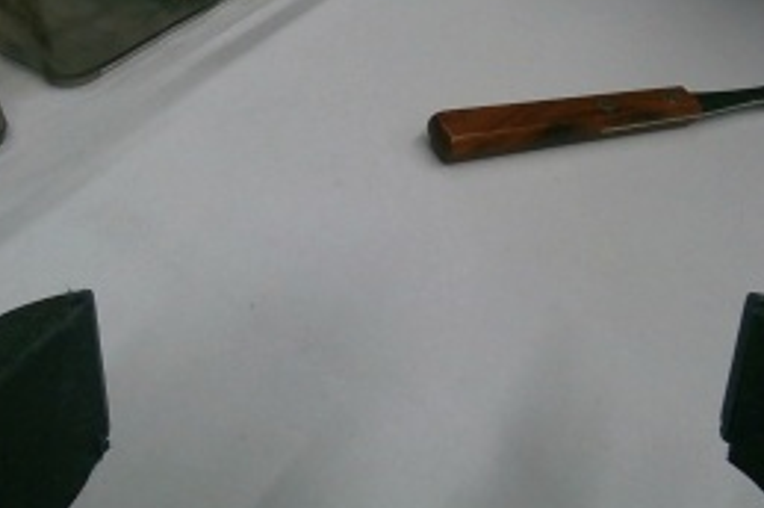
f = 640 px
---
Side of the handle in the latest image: right.
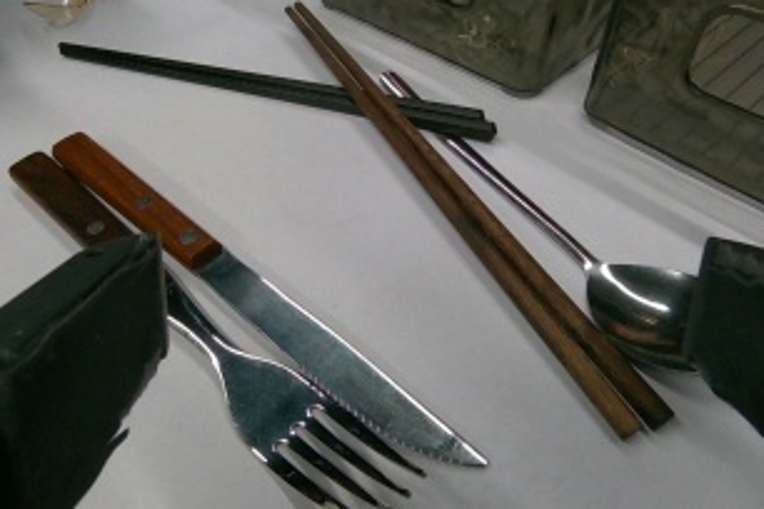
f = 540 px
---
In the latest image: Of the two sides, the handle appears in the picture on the left.
